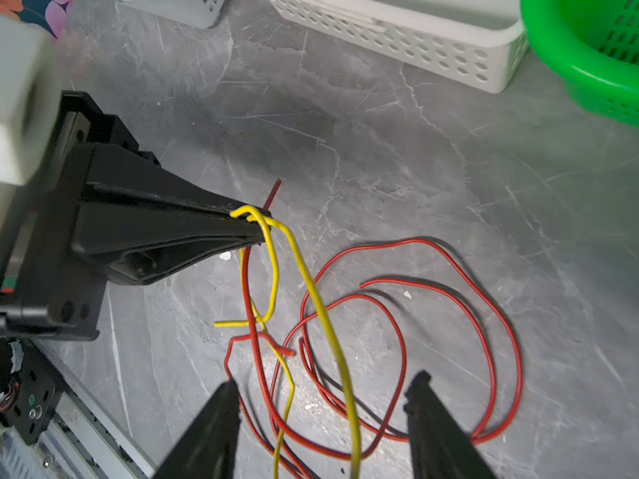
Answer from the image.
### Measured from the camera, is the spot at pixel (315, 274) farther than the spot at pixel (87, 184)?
yes

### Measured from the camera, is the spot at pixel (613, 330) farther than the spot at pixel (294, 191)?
no

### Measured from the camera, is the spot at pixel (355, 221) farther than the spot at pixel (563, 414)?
yes

